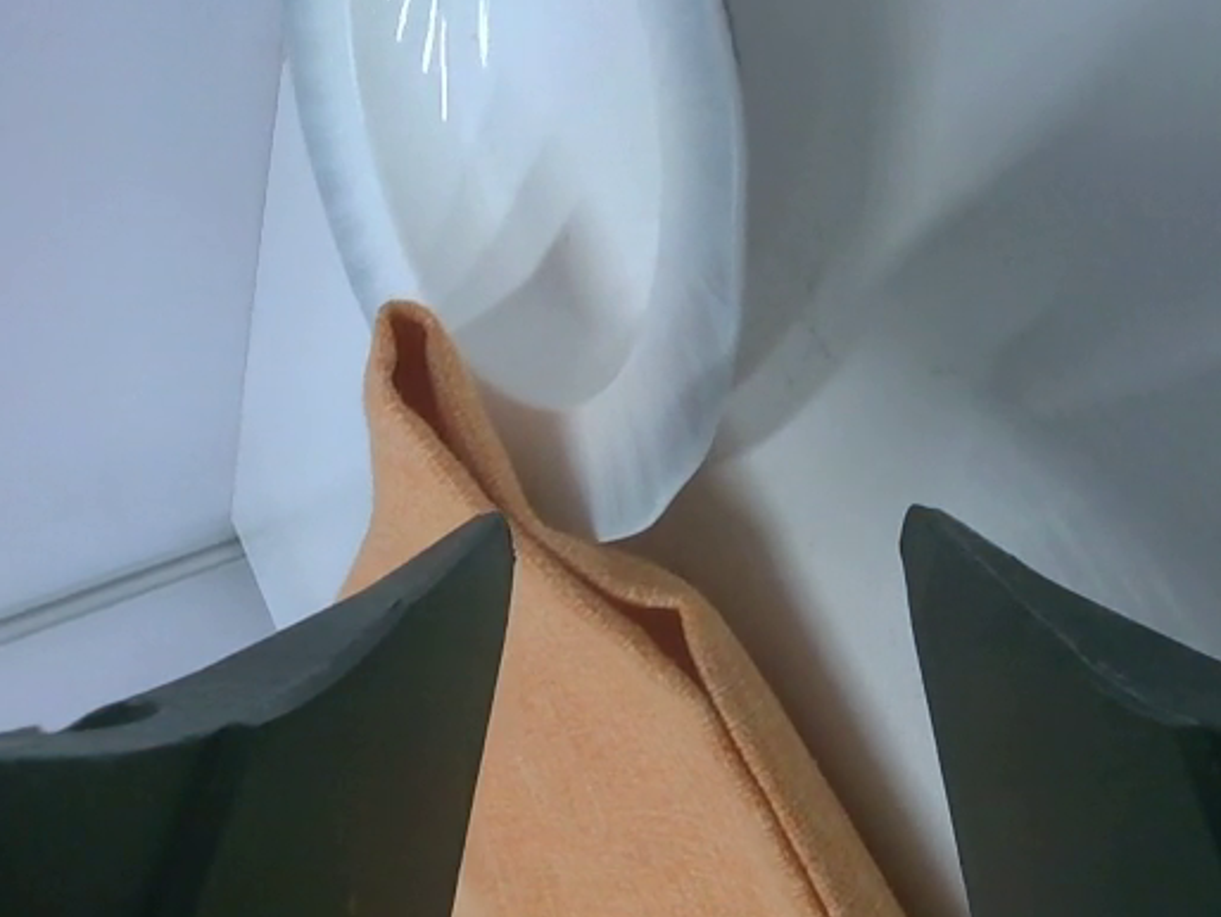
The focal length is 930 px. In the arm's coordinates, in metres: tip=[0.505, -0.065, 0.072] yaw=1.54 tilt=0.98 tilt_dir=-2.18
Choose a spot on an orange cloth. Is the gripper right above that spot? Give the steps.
Orange cloth: at (661, 830)
Going straight down, the gripper lands at: (917, 444)
Offset right in the image ≈ -0.097 m
Offset up in the image ≈ -0.184 m
Image right, in the arm's axes = (cos(yaw), sin(yaw)) = (cos(1.54), sin(1.54)) = (0.031, 1.000)
Image up, in the arm's axes = (-sin(yaw), cos(yaw)) = (-1.000, 0.031)
Move = offset right * image right + offset up * image up = -0.097 * (0.031, 1.000) + (-0.184) * (-1.000, 0.031) = (0.181, -0.103) m
Goal = tip + move = (0.505, -0.065) + (0.181, -0.103) = (0.686, -0.168) m
Distance to move = sqrt(0.181^2 + (-0.103)^2) = 0.208 m
Lined up (within 0.02 m)? 0.208 >= 0.02, so no
